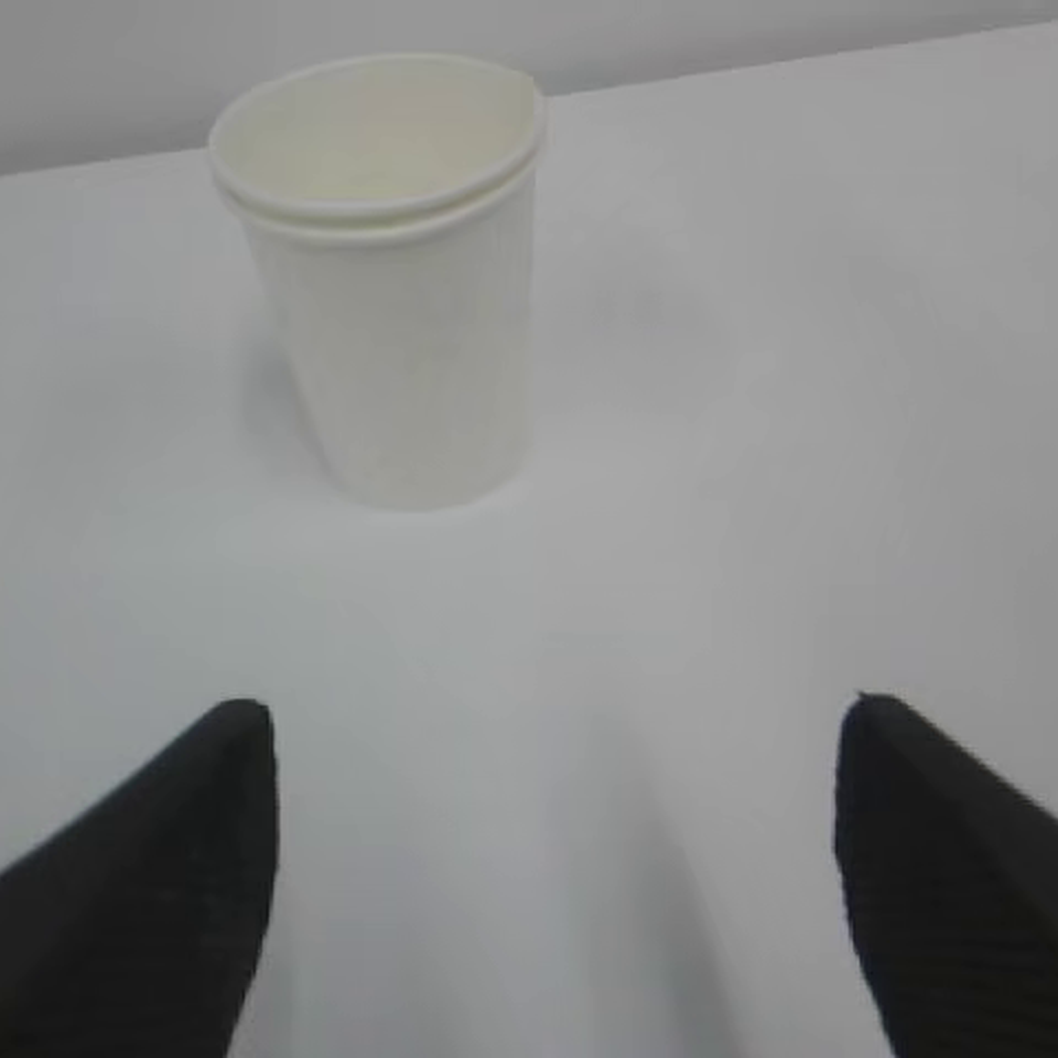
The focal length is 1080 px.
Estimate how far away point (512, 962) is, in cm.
17.7
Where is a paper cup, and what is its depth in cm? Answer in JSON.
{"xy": [389, 274], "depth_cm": 21.1}
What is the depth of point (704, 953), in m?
0.176
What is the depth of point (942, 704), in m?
0.209
